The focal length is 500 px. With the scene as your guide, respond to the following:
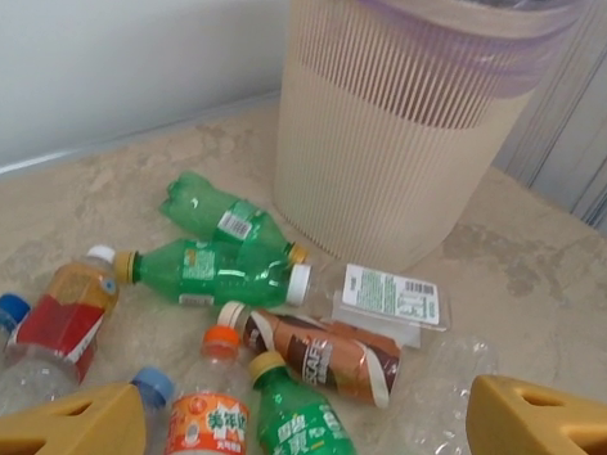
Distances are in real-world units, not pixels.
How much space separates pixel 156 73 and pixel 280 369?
1.734 feet

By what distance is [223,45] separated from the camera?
0.80 meters

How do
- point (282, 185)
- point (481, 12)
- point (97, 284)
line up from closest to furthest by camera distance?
point (481, 12)
point (97, 284)
point (282, 185)

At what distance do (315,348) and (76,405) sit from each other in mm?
341

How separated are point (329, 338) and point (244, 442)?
0.11 m

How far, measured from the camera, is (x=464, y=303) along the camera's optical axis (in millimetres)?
550

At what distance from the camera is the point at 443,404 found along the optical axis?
1.295 feet

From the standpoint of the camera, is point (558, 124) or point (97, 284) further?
point (558, 124)

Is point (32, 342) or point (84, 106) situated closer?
point (32, 342)

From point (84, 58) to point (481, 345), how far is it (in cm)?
60.0

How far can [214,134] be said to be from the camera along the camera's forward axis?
0.72 m

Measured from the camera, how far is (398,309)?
0.48m

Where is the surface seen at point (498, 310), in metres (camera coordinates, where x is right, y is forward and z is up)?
(0.213, 0.552, -0.091)

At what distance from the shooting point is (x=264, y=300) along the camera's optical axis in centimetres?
46.9

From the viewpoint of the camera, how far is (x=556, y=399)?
0.08m

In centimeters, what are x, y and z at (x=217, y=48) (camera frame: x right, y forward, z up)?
(-13.8, 79.6, 28.8)

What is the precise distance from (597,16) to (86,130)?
2.391 ft

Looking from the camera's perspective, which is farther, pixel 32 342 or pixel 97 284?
pixel 97 284

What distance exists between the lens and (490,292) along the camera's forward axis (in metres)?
0.57

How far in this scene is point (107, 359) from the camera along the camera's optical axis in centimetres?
43.0

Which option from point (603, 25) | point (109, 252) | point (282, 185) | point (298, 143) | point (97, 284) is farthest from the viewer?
point (603, 25)

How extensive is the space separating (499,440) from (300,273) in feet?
1.33

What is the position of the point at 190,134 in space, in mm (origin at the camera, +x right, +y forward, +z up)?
(-160, 706, 132)
